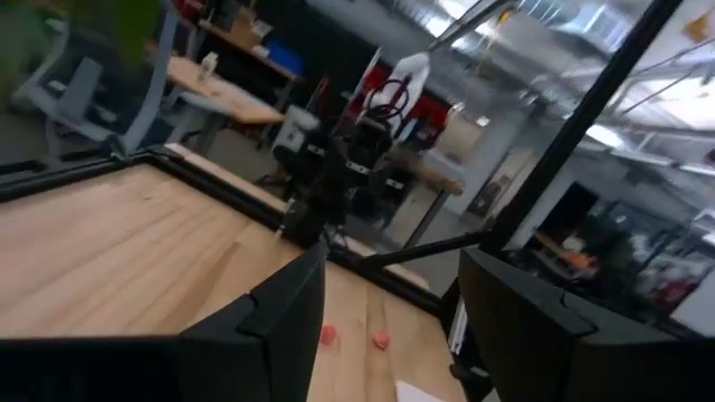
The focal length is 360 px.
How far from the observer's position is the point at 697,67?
12.491ft

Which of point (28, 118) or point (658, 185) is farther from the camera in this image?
point (658, 185)

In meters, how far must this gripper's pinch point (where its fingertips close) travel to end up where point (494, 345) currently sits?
0.036

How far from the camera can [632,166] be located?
4.614 metres

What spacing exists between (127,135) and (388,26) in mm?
3773

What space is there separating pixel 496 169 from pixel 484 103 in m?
0.856

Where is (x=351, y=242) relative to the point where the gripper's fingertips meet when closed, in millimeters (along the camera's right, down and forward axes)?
(-32, 81, 826)

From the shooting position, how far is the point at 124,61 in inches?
59.61

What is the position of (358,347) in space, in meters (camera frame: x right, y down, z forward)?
(-0.003, 0.231, 0.581)

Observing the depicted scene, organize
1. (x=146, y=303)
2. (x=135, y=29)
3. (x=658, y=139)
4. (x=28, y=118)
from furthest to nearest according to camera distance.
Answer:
(x=658, y=139)
(x=28, y=118)
(x=135, y=29)
(x=146, y=303)

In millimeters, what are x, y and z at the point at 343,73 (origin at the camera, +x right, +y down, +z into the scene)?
(-203, -1621, 4465)

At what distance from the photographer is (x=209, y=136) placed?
94.46 inches

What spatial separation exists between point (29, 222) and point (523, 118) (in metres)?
4.937

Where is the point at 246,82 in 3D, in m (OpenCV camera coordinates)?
(-1.362, -1.464, 4.320)

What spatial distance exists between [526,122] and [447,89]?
1.091m

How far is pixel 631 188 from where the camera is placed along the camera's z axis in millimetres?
4597

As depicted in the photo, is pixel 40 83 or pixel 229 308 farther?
pixel 40 83

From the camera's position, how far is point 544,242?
5021 millimetres

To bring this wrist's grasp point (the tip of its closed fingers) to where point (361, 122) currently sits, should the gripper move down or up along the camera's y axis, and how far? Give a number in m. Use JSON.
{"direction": "up", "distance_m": 0.162}

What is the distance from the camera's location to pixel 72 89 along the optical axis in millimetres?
1501

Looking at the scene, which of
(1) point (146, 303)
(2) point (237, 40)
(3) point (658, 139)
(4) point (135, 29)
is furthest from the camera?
(3) point (658, 139)

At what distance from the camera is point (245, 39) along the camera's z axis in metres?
4.146

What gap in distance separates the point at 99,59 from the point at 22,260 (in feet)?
4.925

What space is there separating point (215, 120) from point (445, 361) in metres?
1.868

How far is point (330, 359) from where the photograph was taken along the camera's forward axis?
0.519 m

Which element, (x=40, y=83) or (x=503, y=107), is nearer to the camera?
(x=40, y=83)

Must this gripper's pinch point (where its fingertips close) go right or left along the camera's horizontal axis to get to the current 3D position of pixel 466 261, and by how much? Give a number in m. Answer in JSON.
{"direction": "right", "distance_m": 0.019}
